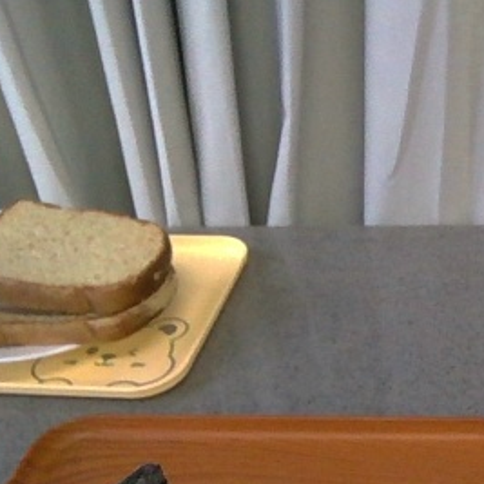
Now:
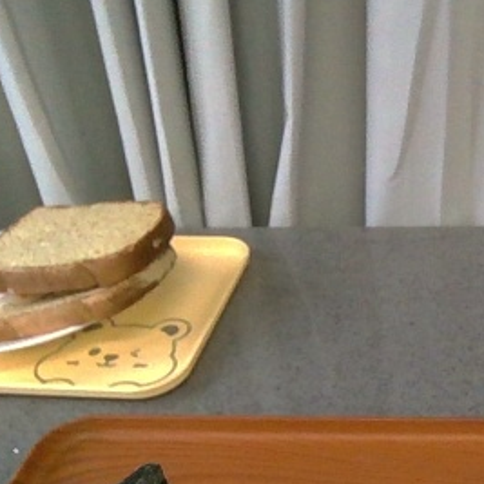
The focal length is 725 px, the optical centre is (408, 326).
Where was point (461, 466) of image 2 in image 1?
[459, 466]
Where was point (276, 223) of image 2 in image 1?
[274, 222]
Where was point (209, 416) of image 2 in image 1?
[207, 415]
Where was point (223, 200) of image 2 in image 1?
[222, 199]
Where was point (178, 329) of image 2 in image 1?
[176, 328]
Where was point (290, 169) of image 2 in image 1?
[289, 168]
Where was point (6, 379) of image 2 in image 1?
[4, 379]
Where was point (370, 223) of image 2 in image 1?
[369, 222]
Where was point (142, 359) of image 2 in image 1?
[140, 359]
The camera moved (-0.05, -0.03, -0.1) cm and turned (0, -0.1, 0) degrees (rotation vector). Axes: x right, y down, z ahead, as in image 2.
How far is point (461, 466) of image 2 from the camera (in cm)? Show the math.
Match in image 1: (459, 466)
Lens distortion: small
Corrected for the turn = (459, 466) rotated by (0, 0.1, 0) degrees = (460, 466)
Disparity in x = 460 - 461 = -1 px, too small to triangulate
Depth by eye ~ 43.7 cm
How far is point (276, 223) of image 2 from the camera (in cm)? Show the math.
Match in image 1: (274, 222)
Lens distortion: small
Corrected for the turn = (274, 222) rotated by (0, 0.1, 0) degrees = (275, 222)
Disparity in x = 275 - 276 = -1 px, too small to triangulate
Depth by eye ~ 72.3 cm
